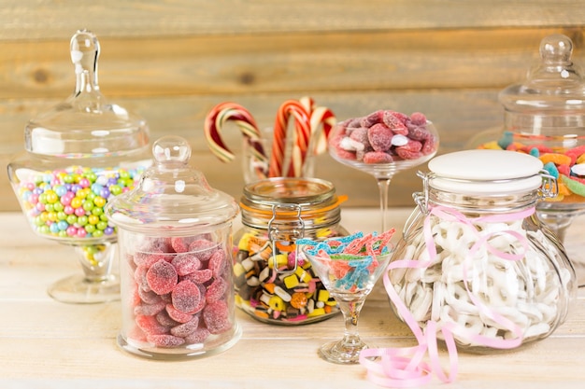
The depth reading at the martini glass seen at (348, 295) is 104.2 centimetres.
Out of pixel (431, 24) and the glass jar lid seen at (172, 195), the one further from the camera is pixel (431, 24).
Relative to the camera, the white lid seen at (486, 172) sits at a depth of 102.8 centimetres.
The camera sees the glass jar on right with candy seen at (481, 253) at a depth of 103.9 centimetres.
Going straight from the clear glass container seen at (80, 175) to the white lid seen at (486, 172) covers 42.2 centimetres.
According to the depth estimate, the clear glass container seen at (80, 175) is 119.9 centimetres from the camera.
